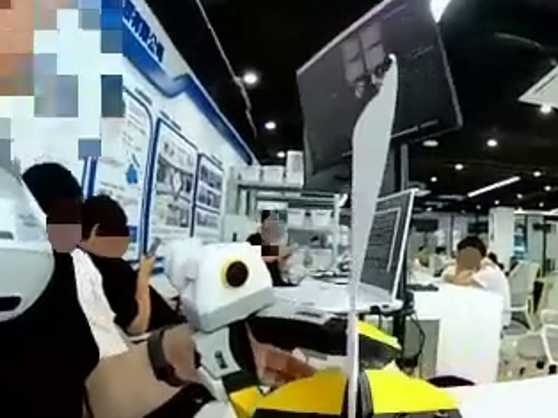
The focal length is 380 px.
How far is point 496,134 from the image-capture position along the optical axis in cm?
428.5

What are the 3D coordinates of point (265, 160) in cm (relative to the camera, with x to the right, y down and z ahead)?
(-19.0, -65.2, 510.5)

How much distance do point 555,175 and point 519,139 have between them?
2.440 feet

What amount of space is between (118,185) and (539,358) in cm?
279.8

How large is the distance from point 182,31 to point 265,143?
236.1 cm

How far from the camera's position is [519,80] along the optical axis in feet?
10.075

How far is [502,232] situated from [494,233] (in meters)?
0.105

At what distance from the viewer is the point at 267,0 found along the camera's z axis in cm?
275.1

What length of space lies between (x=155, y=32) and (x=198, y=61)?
1.048m

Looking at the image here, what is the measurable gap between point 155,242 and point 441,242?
3455 millimetres

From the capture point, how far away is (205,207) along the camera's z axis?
156.65 inches

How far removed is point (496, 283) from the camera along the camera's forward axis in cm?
221.2

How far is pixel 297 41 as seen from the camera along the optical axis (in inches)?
129.30

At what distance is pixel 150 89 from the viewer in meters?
2.596

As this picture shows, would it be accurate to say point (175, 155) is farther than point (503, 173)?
No

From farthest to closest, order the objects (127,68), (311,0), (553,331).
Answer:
(311,0) → (127,68) → (553,331)

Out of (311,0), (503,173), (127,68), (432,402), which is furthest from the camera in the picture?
(503,173)

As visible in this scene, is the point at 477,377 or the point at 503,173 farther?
the point at 503,173

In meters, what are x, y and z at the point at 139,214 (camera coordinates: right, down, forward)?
(-1.003, 0.039, 2.546)

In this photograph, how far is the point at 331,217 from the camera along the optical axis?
4.784 metres

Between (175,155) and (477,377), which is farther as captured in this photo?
(175,155)

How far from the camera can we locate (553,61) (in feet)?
7.502

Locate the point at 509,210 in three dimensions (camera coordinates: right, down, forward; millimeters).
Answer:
(3038, 31, 4306)
